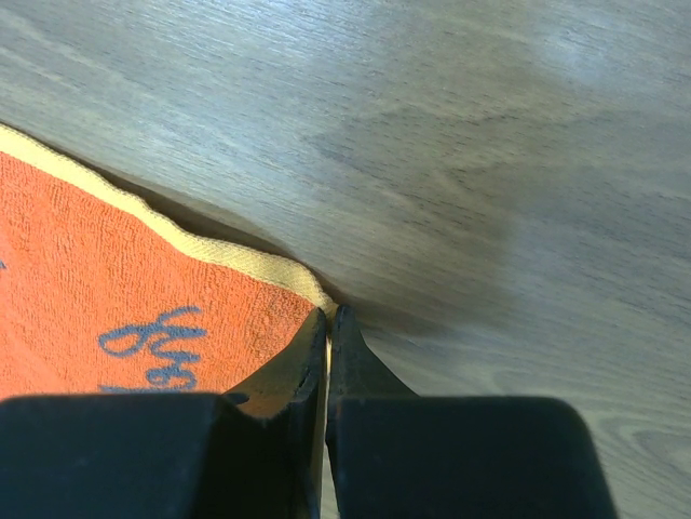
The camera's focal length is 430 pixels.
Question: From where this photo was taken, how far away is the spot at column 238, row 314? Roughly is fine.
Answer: About 16 centimeters

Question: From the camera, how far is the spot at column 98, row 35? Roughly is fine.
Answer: About 12 centimeters

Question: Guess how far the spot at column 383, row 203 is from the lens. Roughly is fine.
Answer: About 13 centimeters

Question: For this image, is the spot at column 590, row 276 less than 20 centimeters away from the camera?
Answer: Yes

